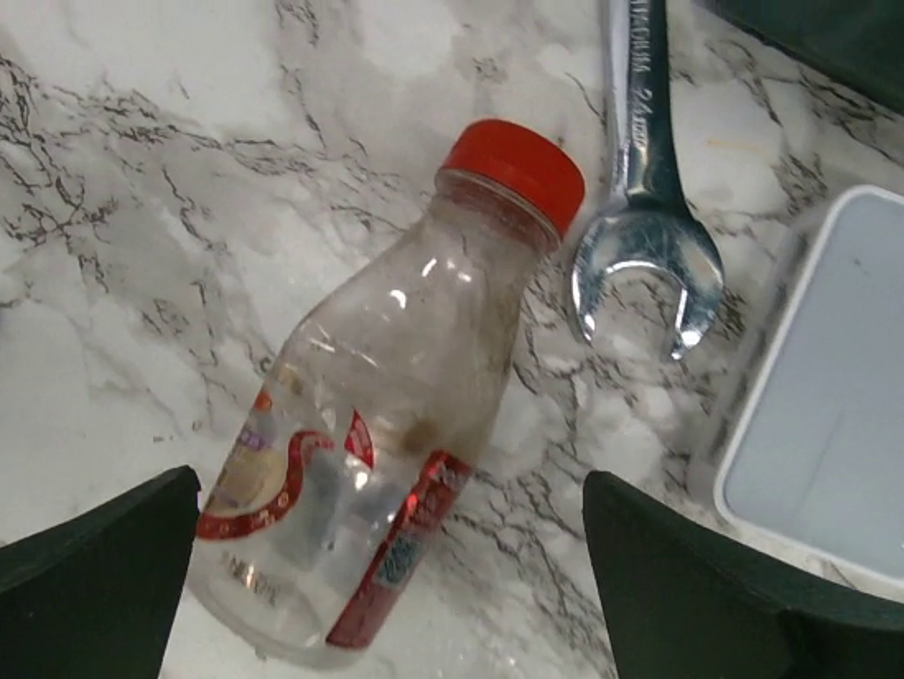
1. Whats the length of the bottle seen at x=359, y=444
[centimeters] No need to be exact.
15 centimeters
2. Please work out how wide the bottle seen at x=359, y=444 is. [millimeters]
60 millimeters
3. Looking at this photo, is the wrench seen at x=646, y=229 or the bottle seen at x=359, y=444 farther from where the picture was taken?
the wrench
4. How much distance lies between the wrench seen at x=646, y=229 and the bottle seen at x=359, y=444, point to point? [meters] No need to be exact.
0.11 meters
